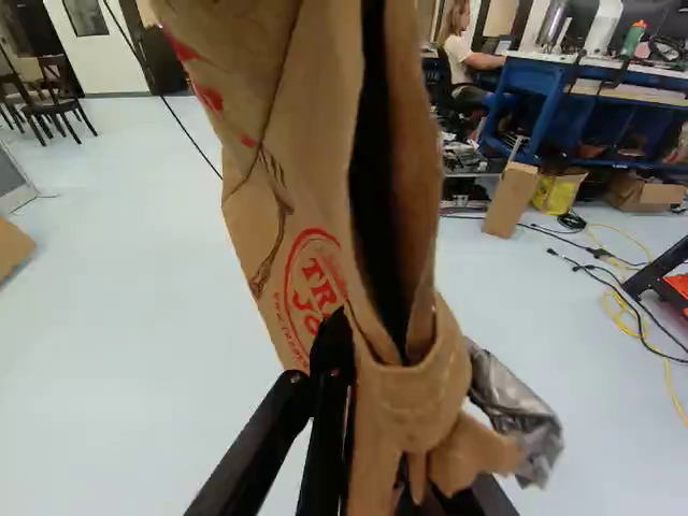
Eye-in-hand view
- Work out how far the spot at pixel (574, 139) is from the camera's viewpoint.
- ~1.77 meters
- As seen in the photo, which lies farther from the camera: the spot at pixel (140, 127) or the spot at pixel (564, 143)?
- the spot at pixel (140, 127)
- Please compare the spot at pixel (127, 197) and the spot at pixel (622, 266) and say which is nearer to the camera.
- the spot at pixel (622, 266)
